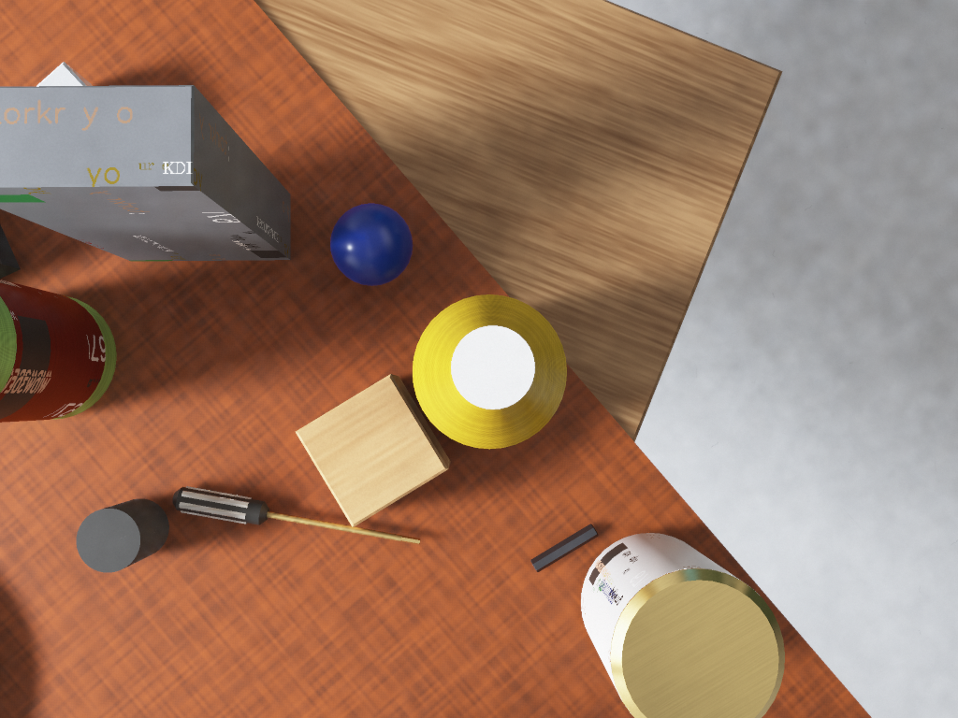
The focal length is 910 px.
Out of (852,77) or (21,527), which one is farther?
(852,77)

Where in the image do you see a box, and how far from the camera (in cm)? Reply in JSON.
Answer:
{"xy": [139, 174], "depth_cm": 32.0}

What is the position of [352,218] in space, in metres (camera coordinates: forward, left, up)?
(0.458, 0.064, 0.071)

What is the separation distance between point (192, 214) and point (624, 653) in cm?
25.5

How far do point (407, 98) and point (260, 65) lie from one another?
0.271 feet

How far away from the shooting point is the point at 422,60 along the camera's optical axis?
1.649ft

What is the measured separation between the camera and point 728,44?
4.613 ft

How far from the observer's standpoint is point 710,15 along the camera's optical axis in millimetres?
1408

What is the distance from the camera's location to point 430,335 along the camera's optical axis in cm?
36.9

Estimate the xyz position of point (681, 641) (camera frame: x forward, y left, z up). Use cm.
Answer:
(37.9, -8.5, -11.8)

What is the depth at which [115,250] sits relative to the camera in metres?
0.455

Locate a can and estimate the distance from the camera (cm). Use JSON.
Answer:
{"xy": [681, 632], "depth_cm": 37.9}

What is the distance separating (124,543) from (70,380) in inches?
3.32

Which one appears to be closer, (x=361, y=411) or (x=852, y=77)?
(x=361, y=411)

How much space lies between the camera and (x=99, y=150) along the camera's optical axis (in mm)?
320

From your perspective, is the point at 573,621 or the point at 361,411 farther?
the point at 573,621

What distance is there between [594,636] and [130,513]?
23.5cm

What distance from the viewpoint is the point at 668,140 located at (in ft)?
1.647

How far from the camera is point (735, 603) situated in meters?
0.380
